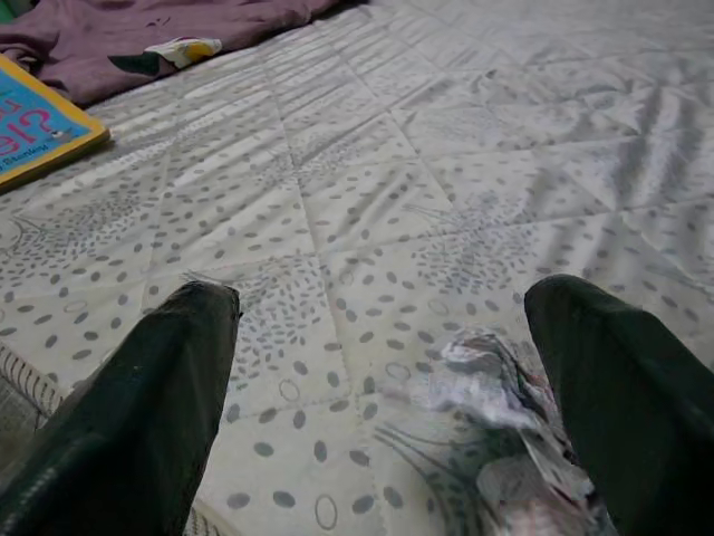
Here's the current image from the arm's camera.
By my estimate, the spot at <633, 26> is 623 millimetres from the camera.
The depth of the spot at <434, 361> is 209 millimetres.
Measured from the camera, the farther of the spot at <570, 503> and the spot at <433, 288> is the spot at <433, 288>.
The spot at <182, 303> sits 81 millimetres from the camera.
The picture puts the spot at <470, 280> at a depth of 249 millimetres.
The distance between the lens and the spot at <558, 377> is 91 millimetres.
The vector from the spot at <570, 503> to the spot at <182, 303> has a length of 154 millimetres.
